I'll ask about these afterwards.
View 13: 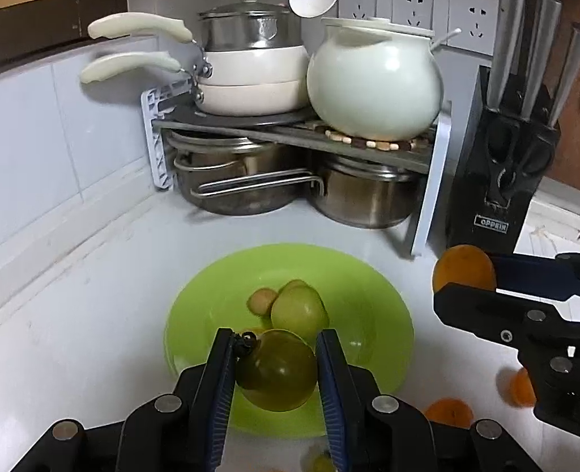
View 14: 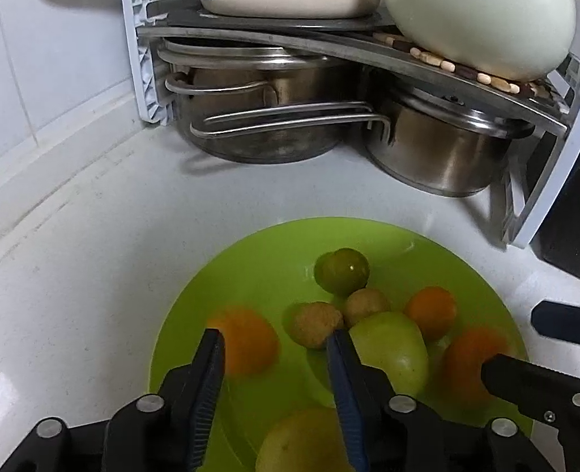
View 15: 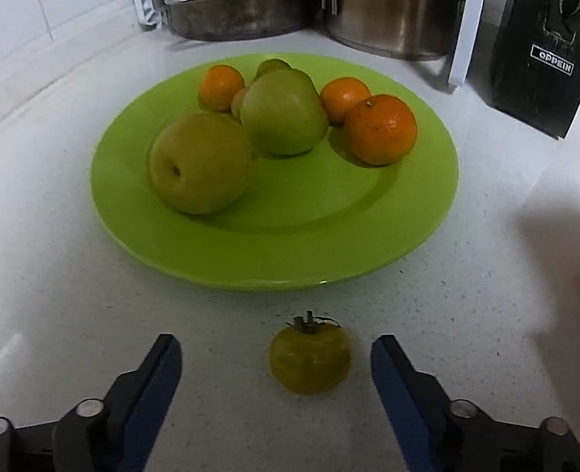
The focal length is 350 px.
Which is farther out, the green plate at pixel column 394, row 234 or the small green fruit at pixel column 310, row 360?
the green plate
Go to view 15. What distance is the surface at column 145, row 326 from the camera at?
14.0 cm
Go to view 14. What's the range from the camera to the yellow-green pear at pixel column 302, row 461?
11.0 cm
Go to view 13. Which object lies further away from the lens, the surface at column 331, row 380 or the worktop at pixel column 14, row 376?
the worktop at pixel column 14, row 376
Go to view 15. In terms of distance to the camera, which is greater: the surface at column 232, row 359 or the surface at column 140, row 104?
the surface at column 140, row 104
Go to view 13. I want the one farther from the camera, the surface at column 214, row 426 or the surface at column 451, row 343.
the surface at column 451, row 343
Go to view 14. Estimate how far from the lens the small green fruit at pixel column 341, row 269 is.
20.3 cm
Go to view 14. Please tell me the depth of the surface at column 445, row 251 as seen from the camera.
22.6 cm
